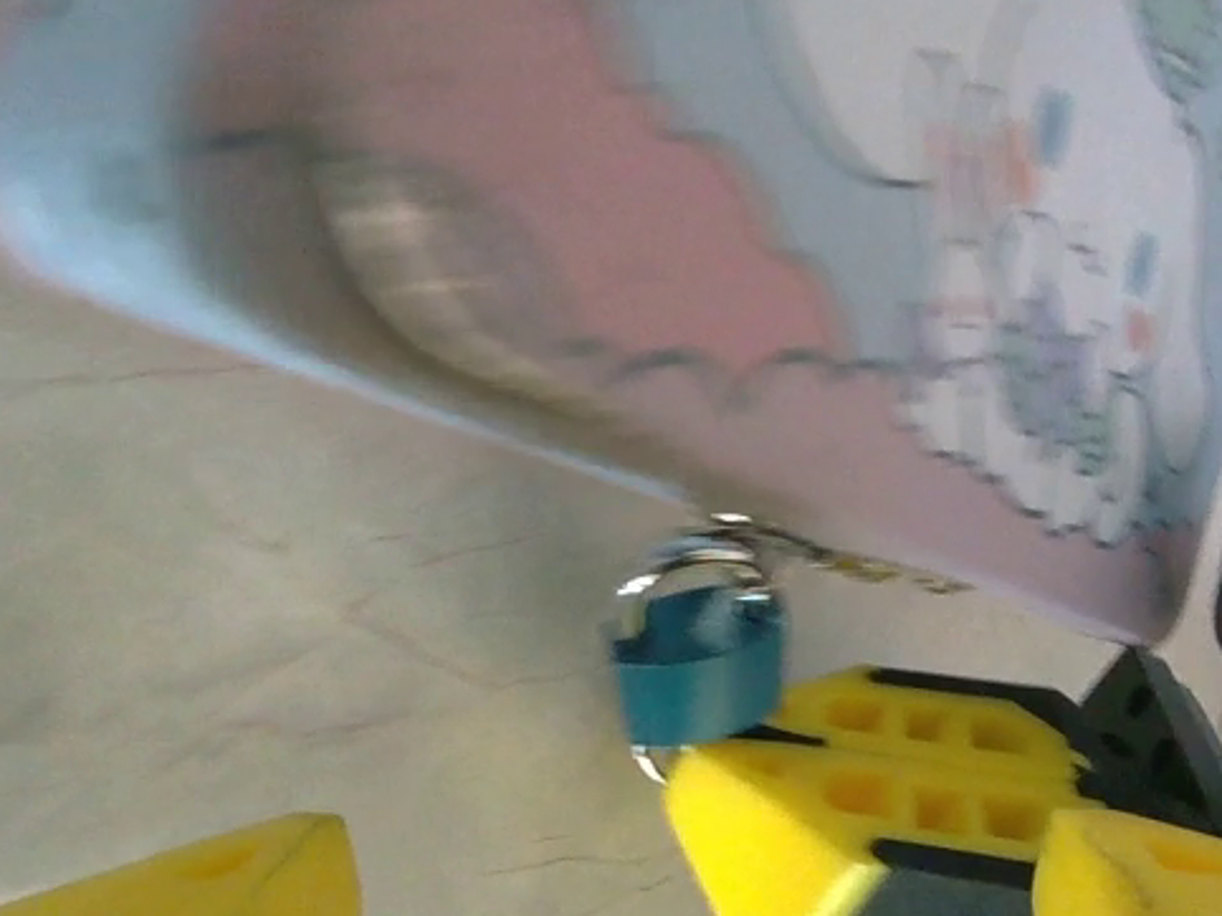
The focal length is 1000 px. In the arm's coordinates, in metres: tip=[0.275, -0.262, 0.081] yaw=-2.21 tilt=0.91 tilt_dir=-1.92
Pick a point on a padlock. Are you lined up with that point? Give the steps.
Padlock: at (697, 651)
Going straight down, the gripper lands at: (317, 689)
Error right in the picture ≈ 0.037 m
Error up in the picture ≈ 0.002 m
Picture right, in the arm's axes = (cos(yaw), sin(yaw)) = (cos(-2.21), sin(-2.21)) = (-0.597, -0.803)
Picture up, in the arm's axes = (-sin(yaw), cos(yaw)) = (0.803, -0.597)
Move = error right × picture right + error up × picture up = 0.037 × (-0.597, -0.803) + 0.002 × (0.803, -0.597) = (-0.020, -0.031) m
Goal = tip + move = (0.275, -0.262) + (-0.020, -0.031) = (0.255, -0.293) m
Length of the move = √((-0.020)² + (-0.031)²) = 0.037 m
Lined up (within 0.02 m)? 0.037 ≥ 0.02, so no
